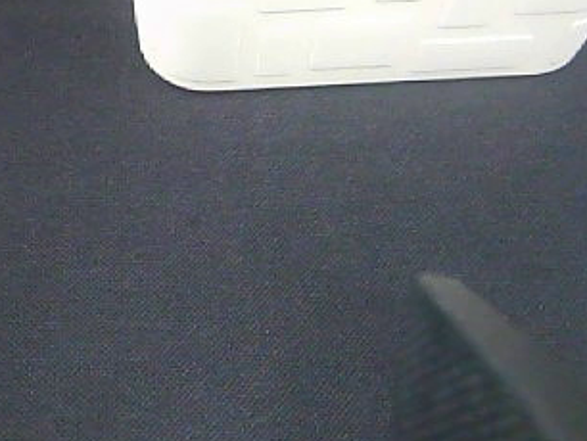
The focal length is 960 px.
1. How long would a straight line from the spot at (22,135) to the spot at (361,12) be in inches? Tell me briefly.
Between the spot at (22,135) and the spot at (361,12), the distance is 6.3 in.
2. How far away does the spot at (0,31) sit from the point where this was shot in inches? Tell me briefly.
Seen from the camera, the spot at (0,31) lies at a depth of 17.8 in.
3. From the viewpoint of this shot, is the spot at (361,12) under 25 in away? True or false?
True.
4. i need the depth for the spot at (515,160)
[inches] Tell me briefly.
The spot at (515,160) sits 17.5 in from the camera.
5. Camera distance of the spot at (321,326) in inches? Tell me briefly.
The estimated depth of the spot at (321,326) from the camera is 15.4 in.
